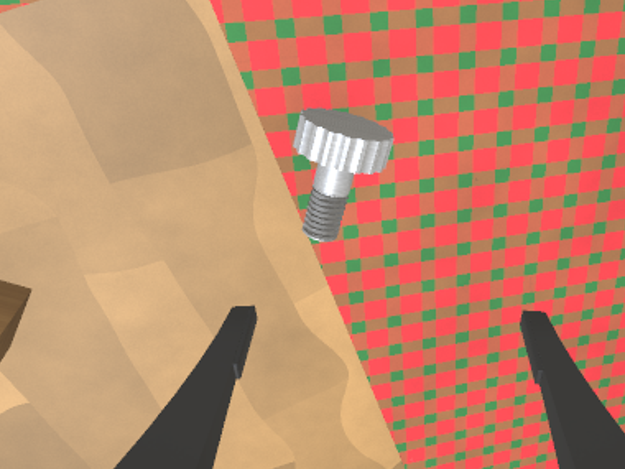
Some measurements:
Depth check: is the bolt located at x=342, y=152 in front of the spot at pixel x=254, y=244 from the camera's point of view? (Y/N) Y.
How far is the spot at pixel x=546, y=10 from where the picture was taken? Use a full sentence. From the viewpoint of this photo, the spot at pixel x=546, y=10 is 20.8 centimetres away.
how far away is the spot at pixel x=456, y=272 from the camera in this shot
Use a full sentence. In camera coordinates, the spot at pixel x=456, y=272 has a depth of 26.8 centimetres.
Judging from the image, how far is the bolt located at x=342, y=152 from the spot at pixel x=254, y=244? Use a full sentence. Measured point to point, the bolt located at x=342, y=152 and the spot at pixel x=254, y=244 are 7.7 centimetres apart.
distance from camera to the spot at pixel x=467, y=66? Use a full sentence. From where the picture was taken, the spot at pixel x=467, y=66 is about 21.8 centimetres away.
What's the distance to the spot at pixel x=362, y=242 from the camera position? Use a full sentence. The spot at pixel x=362, y=242 sits 25.5 centimetres from the camera.
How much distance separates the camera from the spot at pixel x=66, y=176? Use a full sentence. The distance from the camera to the spot at pixel x=66, y=176 is 22.8 centimetres.
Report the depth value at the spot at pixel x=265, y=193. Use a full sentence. Looking through the camera, the spot at pixel x=265, y=193 is about 23.8 centimetres away.
